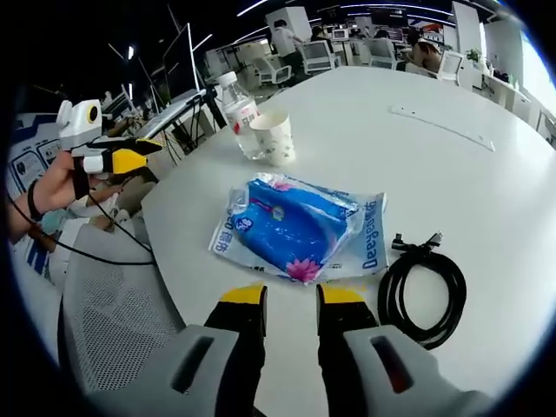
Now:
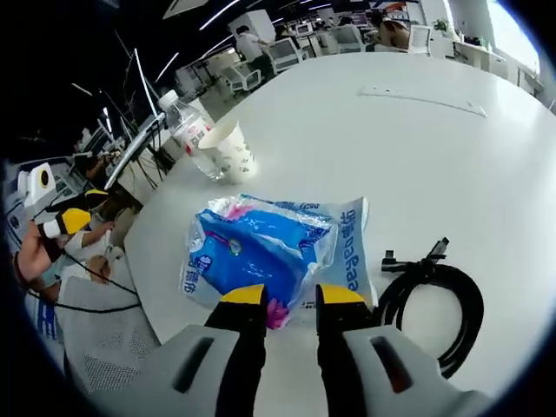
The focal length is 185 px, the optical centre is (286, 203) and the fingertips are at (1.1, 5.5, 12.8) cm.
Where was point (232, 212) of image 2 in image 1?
[276, 186]
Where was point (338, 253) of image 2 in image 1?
[363, 227]
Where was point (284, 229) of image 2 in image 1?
[323, 205]
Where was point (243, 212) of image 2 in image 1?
[286, 188]
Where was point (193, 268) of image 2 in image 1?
[229, 230]
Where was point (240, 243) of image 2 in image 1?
[284, 211]
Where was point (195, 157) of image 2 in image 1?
[241, 135]
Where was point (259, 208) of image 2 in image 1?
[299, 187]
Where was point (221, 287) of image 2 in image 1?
[256, 248]
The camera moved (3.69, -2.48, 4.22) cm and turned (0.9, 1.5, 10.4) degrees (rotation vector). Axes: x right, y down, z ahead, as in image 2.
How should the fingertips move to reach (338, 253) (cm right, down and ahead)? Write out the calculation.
In image 1: (363, 227)
Lens distortion: small
With the camera's turn undone = (363, 227) rotated by (-0.9, -1.5, -10.4) degrees = (361, 216)
Shift in y = 216 - 253 = -37 px
Pixels from centre = 216 - 203 = 13 px
Depth = (focal length * move down - pixels from centre * move ahead) / shift = (185 * (-2.48) - 13 * 4.22) / (-37) = (-458.8 - 54.86) / (-37) = -513.66 / (-37) = 13.9 cm
Right of the camera ~ 4.2 cm
Down from the camera ~ 4.0 cm
Offset = (right, down, depth) - fingertips = (4.2, 4.0, 13.9) - (1.1, 5.5, 12.8) = (3.1, -1.5, 1.1) cm
Between the fingers? maybe
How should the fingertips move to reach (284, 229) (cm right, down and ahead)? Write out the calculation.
In image 1: (323, 205)
Lens distortion: small
With the camera's turn undone = (323, 205) rotated by (-0.9, -1.5, -10.4) degrees = (318, 202)
Shift in x = 318 - 284 = 34 px
Pixels from centre = 318 - 286 = 32 px
Depth = (focal length * move right - pixels from centre * move ahead) / shift = (185 * 3.69 - 32 * 4.22) / 34 = (682.65 - 135.04) / 34 = 547.61 / 34 = 16.1 cm
Right of the camera = (x - centre x) * depth / focal length = (284 - 286) * 16.1 / 185 = -0.2 cm
Down from the camera = (y - centre y) * depth / focal length = (229 - 203) * 16.1 / 185 = 2.3 cm
Offset = (right, down, depth) - fingertips = (-0.2, 2.3, 16.1) - (1.1, 5.5, 12.8) = (-1.3, -3.2, 3.3) cm
Between the fingers? no
